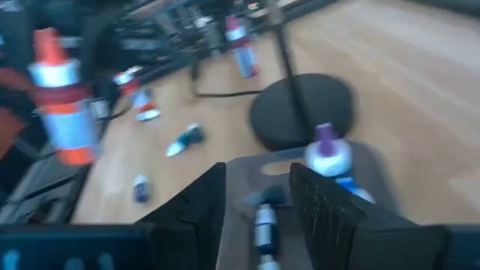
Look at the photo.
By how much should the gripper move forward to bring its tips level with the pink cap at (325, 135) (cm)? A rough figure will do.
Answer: Approximately 6 centimeters.
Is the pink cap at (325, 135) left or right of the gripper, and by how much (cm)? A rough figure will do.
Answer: 5 centimeters to the right to line up with the pink cap at (325, 135).
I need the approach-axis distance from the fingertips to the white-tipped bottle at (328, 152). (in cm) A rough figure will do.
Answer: 6 centimeters or so.
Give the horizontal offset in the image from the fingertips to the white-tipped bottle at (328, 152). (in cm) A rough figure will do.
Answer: 5 centimeters to the right, more or less.
